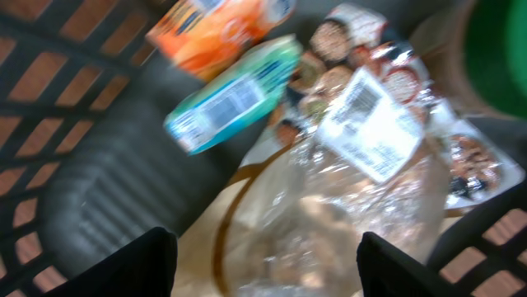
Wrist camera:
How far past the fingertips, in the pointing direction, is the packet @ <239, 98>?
Roughly 5.7 cm ahead of the tips.
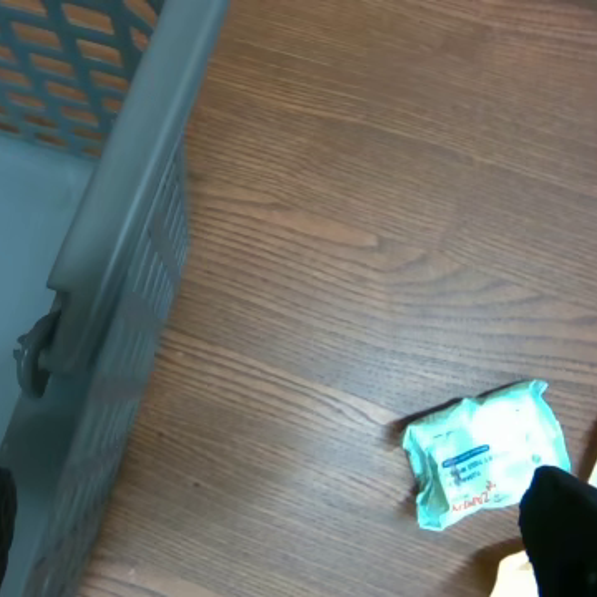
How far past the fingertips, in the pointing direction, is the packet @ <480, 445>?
Roughly 21.5 cm ahead of the tips.
